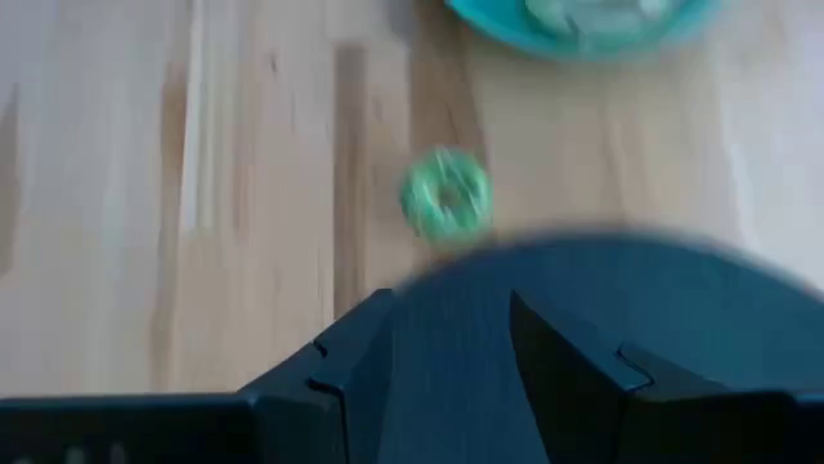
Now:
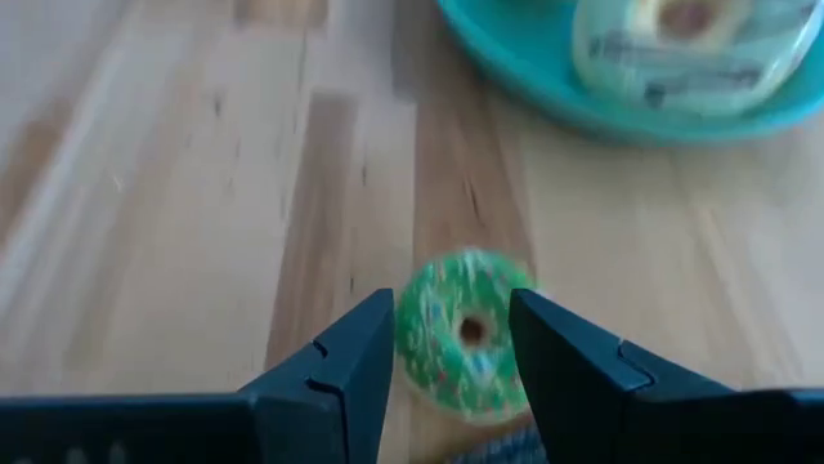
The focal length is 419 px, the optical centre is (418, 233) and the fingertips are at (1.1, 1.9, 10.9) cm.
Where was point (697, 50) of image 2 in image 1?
out of view
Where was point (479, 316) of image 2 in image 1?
[448, 189]
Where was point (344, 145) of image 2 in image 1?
[360, 84]
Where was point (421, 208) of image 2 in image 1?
[414, 124]
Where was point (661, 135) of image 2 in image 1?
[583, 59]
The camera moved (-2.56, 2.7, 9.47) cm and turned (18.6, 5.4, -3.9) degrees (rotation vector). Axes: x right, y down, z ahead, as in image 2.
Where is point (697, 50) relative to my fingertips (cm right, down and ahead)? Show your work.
Same point in image 1: out of view, so can't triangulate
Depth ≈ 15.5 cm
Right of the camera ≈ 10.4 cm
Down from the camera ≈ -6.9 cm
From the fingertips = (right, down, depth) − fingertips = (10.4, -6.9, 15.5) − (1.1, 1.9, 10.9) = (9.3, -8.8, 4.6) cm
Between the fingers? no
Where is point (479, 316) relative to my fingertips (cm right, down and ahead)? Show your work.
Same point in image 1: (448, 189)
Lens distortion: small
Without the rotation = (448, 189) rotated by (-18.6, -5.4, 3.9) degrees = (407, 327)
Parallax in x = 407 − 479 = -72 px
Pixels from centre = 407 − 418 = -11 px
Depth = (focal length × move right − pixels from centre × move ahead) / parallax = (419 × (-2.56) − (-11) × 9.47) / (-72) = (-1072.64 − (-104.17)) / (-72) = -968.47 / (-72) = 13.5 cm
Right of the camera = (x − centre x) × depth / focal length = (479 − 418) × 13.5 / 419 = 2.0 cm
Down from the camera = (y − centre y) × depth / focal length = (316 − 233) × 13.5 / 419 = 2.7 cm
From the fingertips = (right, down, depth) − fingertips = (2.0, 2.7, 13.5) − (1.1, 1.9, 10.9) = (0.9, 0.8, 2.6) cm
Between the fingers? no
